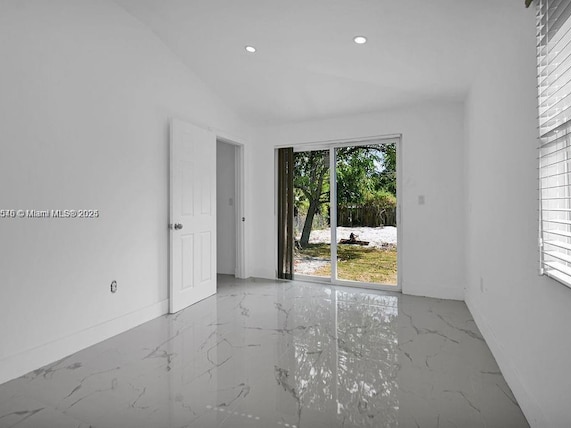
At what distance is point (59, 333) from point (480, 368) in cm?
296

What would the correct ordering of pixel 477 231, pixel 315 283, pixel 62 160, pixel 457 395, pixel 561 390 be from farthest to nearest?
pixel 315 283, pixel 477 231, pixel 62 160, pixel 457 395, pixel 561 390

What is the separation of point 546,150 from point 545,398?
1113 millimetres

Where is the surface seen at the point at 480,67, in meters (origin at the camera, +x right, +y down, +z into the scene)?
(1.68, -1.26, 2.97)

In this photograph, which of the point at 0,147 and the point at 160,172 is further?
the point at 160,172

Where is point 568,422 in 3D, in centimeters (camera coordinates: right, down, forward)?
(107, 79, 130)

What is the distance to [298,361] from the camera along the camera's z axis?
2429 mm

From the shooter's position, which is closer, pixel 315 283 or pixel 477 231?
pixel 477 231

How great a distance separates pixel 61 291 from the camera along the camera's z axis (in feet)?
8.46

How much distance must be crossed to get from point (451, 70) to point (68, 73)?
327 centimetres

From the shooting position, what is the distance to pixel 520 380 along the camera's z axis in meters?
1.87

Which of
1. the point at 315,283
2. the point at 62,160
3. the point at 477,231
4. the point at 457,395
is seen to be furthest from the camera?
the point at 315,283

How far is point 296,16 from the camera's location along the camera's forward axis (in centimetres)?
277

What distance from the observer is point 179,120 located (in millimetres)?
3598

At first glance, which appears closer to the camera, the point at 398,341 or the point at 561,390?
the point at 561,390

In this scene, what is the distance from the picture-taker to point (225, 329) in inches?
121

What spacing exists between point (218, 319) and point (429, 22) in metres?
3.09

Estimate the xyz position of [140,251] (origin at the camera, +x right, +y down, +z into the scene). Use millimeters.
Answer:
(-1363, 353, 3272)

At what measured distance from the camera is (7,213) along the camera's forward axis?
226cm

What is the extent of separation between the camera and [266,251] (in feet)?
16.7

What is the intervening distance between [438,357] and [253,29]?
3.03 metres

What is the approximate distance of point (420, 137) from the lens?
4.11m

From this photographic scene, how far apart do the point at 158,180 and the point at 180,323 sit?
1397mm
